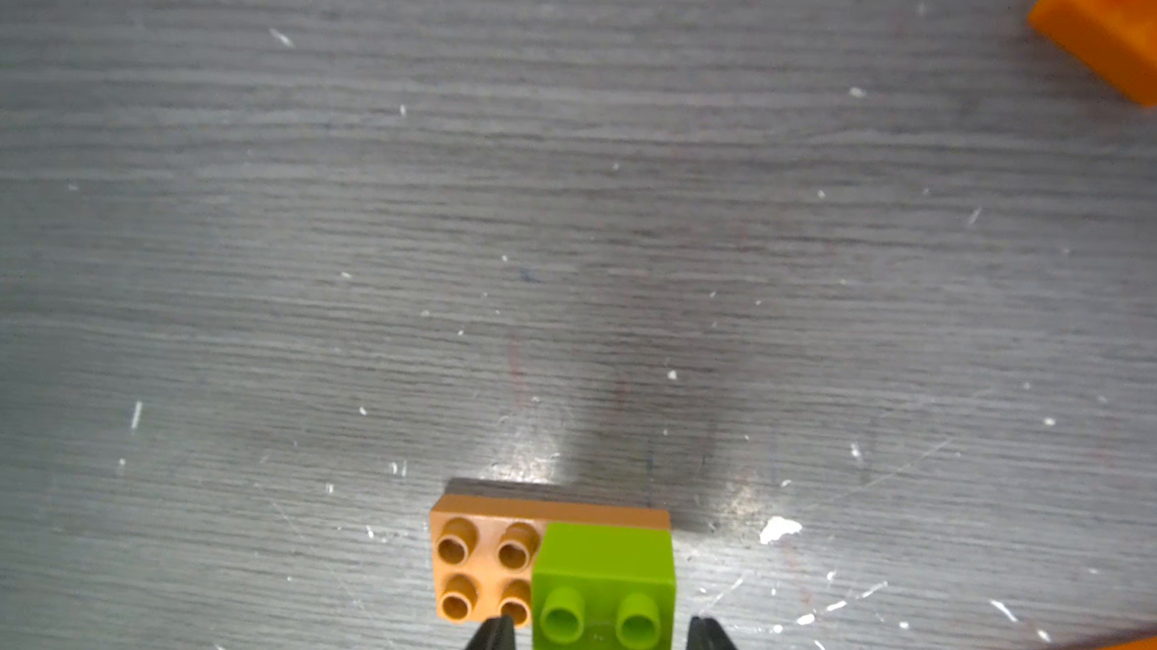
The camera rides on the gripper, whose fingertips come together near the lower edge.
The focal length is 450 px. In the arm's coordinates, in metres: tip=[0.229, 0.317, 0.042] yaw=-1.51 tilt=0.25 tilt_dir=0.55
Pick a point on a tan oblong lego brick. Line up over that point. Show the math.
Tan oblong lego brick: at (481, 568)
Spot straight below the gripper: (618, 637)
Error right in the image ≈ -0.038 m
Error up in the image ≈ 0.000 m
Image right, in the arm's axes = (cos(yaw), sin(yaw)) = (cos(-1.51), sin(-1.51)) = (0.061, -0.998)
Image up, in the arm's axes = (-sin(yaw), cos(yaw)) = (0.998, 0.061)
Move = error right · image right + error up · image up = -0.038 · (0.061, -0.998) + 0.000 · (0.998, 0.061) = (-0.002, 0.038) m
Goal = tip + move = (0.229, 0.317) + (-0.002, 0.038) = (0.227, 0.355) m
Distance to move = √((-0.002)² + 0.038²) = 0.038 m
Lined up before the move (within 0.02 m)? 0.038 ≥ 0.02, so no
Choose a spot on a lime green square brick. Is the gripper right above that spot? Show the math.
Lime green square brick: at (602, 618)
Spot straight below the gripper: (618, 637)
Error right in the image ≈ -0.004 m
Error up in the image ≈ 0.005 m
Image right, in the arm's axes = (cos(yaw), sin(yaw)) = (cos(-1.51), sin(-1.51)) = (0.061, -0.998)
Image up, in the arm's axes = (-sin(yaw), cos(yaw)) = (0.998, 0.061)
Move = error right · image right + error up · image up = -0.004 · (0.061, -0.998) + 0.005 · (0.998, 0.061) = (0.005, 0.004) m
Goal = tip + move = (0.229, 0.317) + (0.005, 0.004) = (0.234, 0.321) m
Distance to move = √(0.005² + 0.004²) = 0.006 m
Lined up (within 0.02 m)? 0.006 < 0.02, so yes
